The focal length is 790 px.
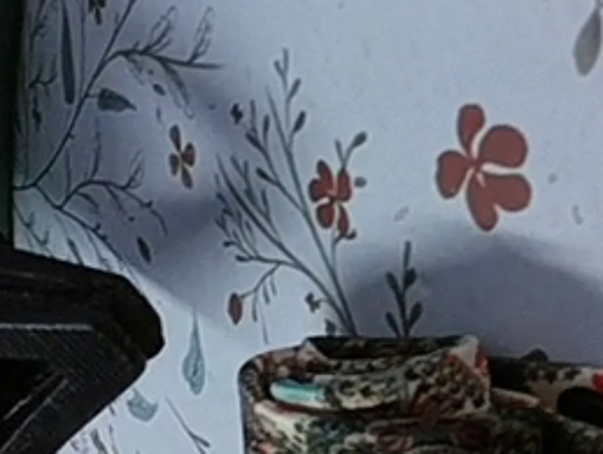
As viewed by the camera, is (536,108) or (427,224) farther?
(427,224)

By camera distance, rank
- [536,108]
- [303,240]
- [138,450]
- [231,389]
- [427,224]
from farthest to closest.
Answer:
[138,450], [231,389], [303,240], [427,224], [536,108]

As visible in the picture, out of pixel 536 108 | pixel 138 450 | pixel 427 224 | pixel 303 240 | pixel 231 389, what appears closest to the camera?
pixel 536 108

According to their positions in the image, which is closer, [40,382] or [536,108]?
[536,108]

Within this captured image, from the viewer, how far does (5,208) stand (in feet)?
1.128

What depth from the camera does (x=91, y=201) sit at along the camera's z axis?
244mm

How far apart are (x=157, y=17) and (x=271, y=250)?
0.209 feet

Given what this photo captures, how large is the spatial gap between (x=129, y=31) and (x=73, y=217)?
0.302 feet

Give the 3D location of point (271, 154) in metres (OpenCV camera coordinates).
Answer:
(-0.006, -0.013, 0.146)

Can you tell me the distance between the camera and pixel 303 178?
138 mm

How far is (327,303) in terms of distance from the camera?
141 mm

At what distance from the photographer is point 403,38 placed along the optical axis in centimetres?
10.9

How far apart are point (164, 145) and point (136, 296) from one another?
6.0 cm

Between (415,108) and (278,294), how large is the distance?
0.189 feet

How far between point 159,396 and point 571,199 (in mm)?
167

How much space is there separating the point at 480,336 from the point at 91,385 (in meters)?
0.069

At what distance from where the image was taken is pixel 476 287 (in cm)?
10.8

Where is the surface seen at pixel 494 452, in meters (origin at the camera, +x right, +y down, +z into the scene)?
(0.021, 0.026, 0.086)

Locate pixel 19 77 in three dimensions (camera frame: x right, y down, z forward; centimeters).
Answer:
(-11.2, -5.5, 29.8)

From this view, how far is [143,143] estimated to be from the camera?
198mm

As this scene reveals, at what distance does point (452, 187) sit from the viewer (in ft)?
0.353

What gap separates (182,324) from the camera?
201mm
